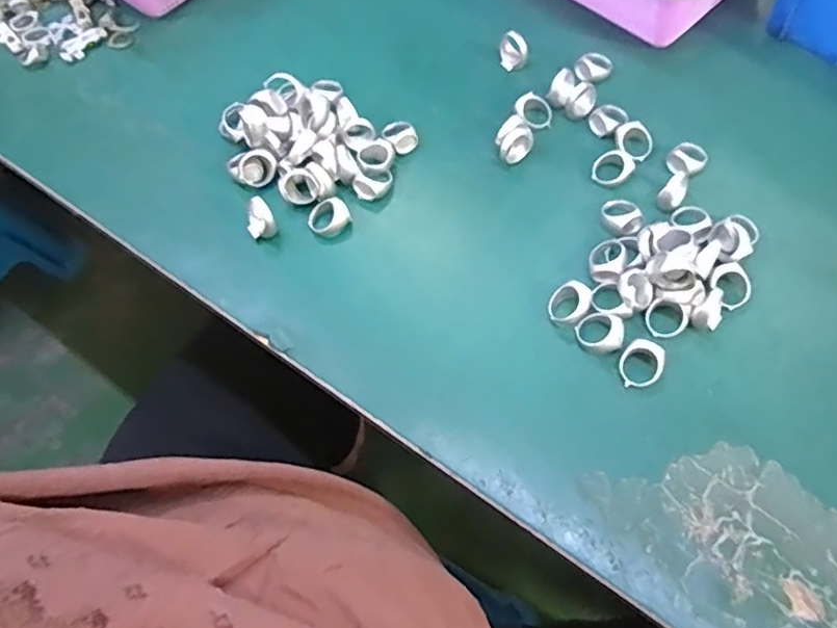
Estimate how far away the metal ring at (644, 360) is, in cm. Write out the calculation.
Opposite edges: (641, 337), (641, 389)
Actual span ≈ 3.0 cm
Span in pixels = 389 − 337 = 52 px
Focal length ≈ 610 px
Depth = focal length × actual span / span in pixels = 610 × 3.0 / 52 = 35.2 cm
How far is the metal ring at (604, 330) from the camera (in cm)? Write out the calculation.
Opposite edges: (574, 333), (625, 333)
Actual span ≈ 3.0 cm
Span in pixels = 625 − 574 = 51 px
Depth = focal length × actual span / span in pixels = 610 × 3.0 / 51 = 35.9 cm
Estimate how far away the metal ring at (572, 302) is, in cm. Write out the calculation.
Opposite edges: (570, 280), (570, 326)
Actual span ≈ 2.8 cm
Span in pixels = 326 − 280 = 46 px
Depth = focal length × actual span / span in pixels = 610 × 2.8 / 46 = 37.1 cm
